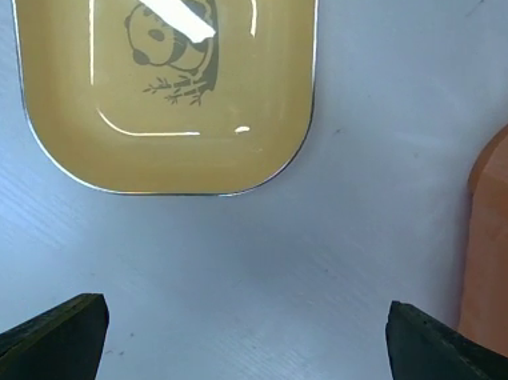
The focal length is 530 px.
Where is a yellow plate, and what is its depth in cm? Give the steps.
Position in the image: (167, 36)
Edge pixels: (20, 60), (314, 60)
Apparent size = 314 − 20 = 294 px
True size ≈ 14.9 cm
Distance = focal length × true size / apparent size = 530 × 14.9 / 294 = 26.9 cm
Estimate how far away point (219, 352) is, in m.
0.348
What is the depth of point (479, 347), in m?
0.106
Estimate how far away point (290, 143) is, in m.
0.297
